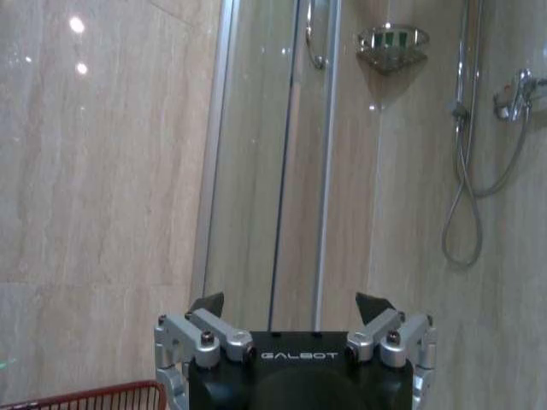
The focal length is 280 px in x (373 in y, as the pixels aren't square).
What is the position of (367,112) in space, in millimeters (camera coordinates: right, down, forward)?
(428, -344, 1341)

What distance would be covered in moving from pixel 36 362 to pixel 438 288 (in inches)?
49.76

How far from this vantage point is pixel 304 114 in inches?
22.19

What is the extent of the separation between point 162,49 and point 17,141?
38.9 centimetres

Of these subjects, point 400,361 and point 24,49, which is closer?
point 400,361

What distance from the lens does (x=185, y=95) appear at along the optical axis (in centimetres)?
84.0

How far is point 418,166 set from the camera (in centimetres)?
118.8

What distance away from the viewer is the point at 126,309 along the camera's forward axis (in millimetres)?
761

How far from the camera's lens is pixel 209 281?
2.743ft

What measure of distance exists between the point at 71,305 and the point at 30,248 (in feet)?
0.445

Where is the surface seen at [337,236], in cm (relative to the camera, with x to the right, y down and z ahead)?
(25.8, 9.3, 121.9)

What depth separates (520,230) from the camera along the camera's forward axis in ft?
2.965

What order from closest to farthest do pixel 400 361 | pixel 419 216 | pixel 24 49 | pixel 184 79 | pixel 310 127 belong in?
pixel 400 361 < pixel 310 127 < pixel 24 49 < pixel 184 79 < pixel 419 216

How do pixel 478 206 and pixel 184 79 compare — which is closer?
pixel 184 79

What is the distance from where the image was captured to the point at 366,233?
1342 millimetres

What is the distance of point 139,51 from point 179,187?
0.301 m

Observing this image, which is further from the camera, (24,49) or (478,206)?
(478,206)

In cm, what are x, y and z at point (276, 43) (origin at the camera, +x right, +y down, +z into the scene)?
(-0.4, -28.8, 65.3)

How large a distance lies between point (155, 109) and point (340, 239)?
2.706 feet

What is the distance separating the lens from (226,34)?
2.917ft

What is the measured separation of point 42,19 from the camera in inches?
25.80

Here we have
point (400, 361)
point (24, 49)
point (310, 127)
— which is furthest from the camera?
point (24, 49)

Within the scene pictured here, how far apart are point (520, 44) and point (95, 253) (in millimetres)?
1427
